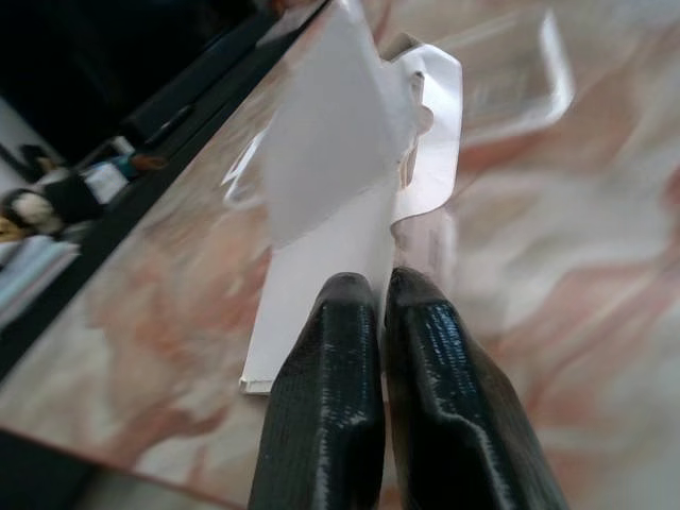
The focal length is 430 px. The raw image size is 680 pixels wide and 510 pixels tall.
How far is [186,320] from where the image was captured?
0.251 metres

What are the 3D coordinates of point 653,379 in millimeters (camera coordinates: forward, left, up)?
(116, -84, -34)

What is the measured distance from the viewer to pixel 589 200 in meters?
0.172

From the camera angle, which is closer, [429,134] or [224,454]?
[429,134]

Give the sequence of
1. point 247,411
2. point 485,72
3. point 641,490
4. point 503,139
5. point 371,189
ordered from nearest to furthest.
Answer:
point 641,490, point 371,189, point 247,411, point 503,139, point 485,72

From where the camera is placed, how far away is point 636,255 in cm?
14.4

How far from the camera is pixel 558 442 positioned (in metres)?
0.116

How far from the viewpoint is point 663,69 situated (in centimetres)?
20.8

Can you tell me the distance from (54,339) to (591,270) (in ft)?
1.154

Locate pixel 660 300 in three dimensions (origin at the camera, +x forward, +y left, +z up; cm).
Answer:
(13.0, -9.7, -1.4)

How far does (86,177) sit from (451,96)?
1.062 meters

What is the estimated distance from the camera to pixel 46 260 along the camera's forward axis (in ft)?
2.797

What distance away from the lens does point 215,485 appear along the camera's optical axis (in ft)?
0.523

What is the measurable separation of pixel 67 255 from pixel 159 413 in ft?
2.734

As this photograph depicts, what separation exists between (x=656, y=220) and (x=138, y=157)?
113.1 cm

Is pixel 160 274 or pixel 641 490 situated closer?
pixel 641 490

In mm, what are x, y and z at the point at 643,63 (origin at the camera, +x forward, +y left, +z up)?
(220, -154, 97)

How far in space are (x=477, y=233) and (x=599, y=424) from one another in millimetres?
91

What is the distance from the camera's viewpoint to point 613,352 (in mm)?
126

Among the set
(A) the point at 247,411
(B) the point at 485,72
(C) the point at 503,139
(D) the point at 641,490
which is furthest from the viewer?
(B) the point at 485,72

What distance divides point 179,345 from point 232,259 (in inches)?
2.60

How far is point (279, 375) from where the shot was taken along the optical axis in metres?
0.068

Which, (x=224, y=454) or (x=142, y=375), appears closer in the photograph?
(x=224, y=454)
